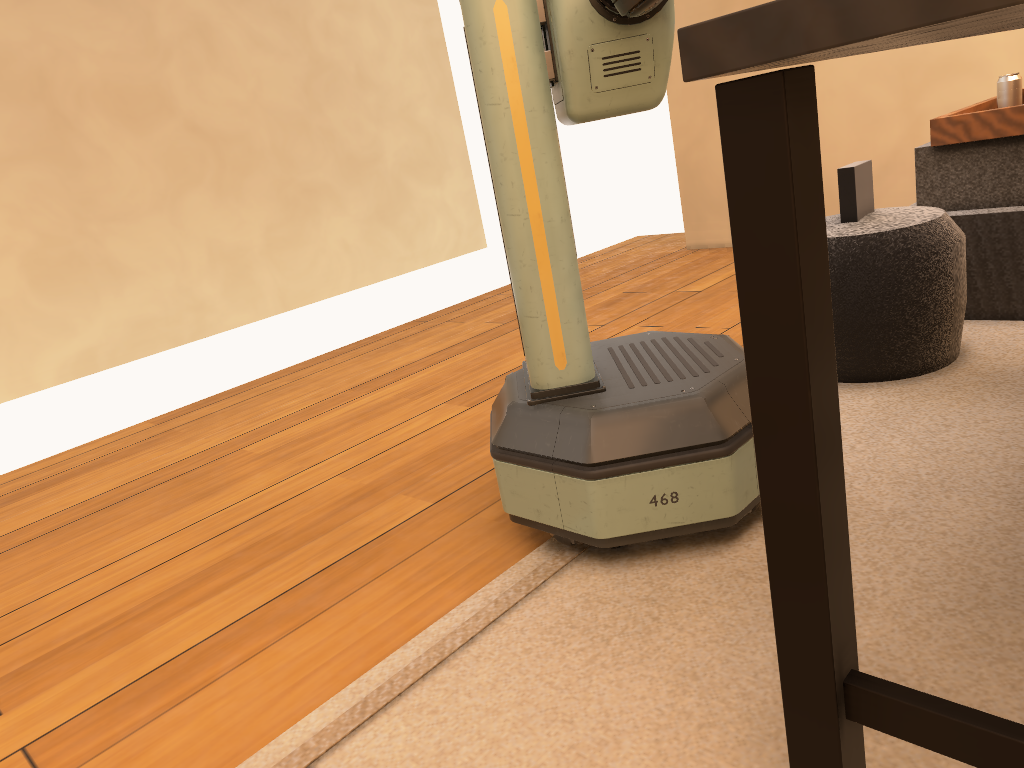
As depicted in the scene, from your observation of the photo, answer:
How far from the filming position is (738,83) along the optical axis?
521 millimetres

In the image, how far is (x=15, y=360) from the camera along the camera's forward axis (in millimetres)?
3762

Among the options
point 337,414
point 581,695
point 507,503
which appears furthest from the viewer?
point 337,414

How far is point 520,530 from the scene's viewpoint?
1482mm

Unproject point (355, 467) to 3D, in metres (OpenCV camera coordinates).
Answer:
(-0.401, 0.214, 1.977)

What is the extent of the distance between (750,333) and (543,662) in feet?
2.18

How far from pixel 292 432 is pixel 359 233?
9.781 ft

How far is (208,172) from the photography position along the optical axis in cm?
436.3

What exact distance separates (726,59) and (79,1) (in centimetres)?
439.5

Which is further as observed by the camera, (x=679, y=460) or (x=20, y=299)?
(x=20, y=299)

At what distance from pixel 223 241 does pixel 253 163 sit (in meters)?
0.51

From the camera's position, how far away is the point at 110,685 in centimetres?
125.2

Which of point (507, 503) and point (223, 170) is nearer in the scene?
point (507, 503)

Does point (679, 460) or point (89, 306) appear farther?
point (89, 306)

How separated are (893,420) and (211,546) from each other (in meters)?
1.48

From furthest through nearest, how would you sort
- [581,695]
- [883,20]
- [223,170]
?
1. [223,170]
2. [581,695]
3. [883,20]

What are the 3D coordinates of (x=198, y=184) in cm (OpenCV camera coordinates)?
(-176.0, -112.0, 432.8)

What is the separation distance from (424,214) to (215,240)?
155.4cm

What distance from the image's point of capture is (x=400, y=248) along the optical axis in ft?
17.53

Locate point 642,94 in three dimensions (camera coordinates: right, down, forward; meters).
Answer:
(0.200, -0.444, 1.181)

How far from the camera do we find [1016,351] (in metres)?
1.82

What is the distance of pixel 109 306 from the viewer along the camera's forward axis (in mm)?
4045

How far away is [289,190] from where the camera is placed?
15.494 ft
